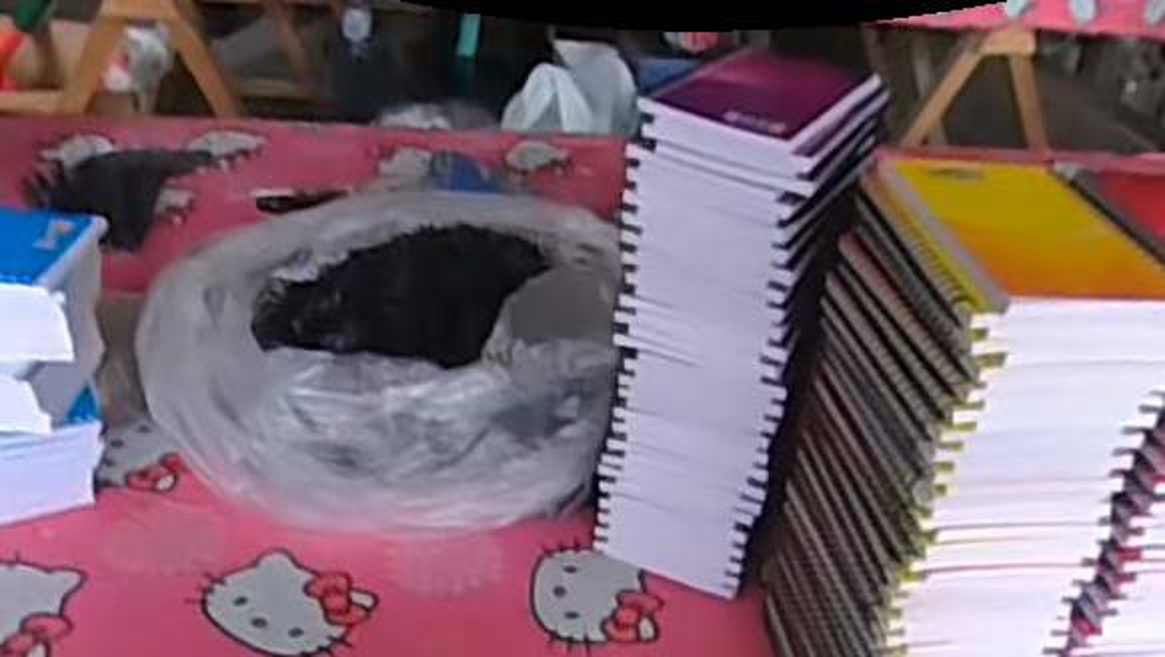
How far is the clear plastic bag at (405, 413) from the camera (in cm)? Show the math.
Opposite edges: (137, 360), (618, 360)
Physical size ~ 32.7 cm
Size in pixels = 618 - 137 = 481 px
Focal length ~ 1170 px
Distance from the camera = focal length * physical size / size in pixels = 1170 * 32.7 / 481 = 79.5 cm
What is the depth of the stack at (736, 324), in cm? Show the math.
Opposite edges: (779, 56), (623, 562)
Physical size ~ 29.8 cm
Size in pixels = sqrt((779 - 623)**2 + (562 - 56)**2) = 530 px
Distance from the camera = focal length * physical size / size in pixels = 1170 * 29.8 / 530 = 65.8 cm
